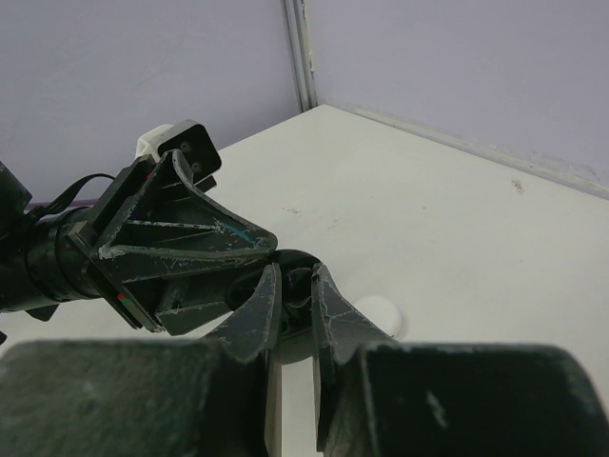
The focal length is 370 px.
### What's nearer the camera in this picture, pixel (19, 163) or pixel (554, 177)? Return JSON.
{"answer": "pixel (554, 177)"}

### What is the distance between the camera and pixel (66, 67) (cm)? Return JSON.
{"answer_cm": 55.2}

### Is pixel (222, 408) nearer the camera than pixel (175, 221), or is it the reverse? Return JSON.
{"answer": "pixel (222, 408)"}

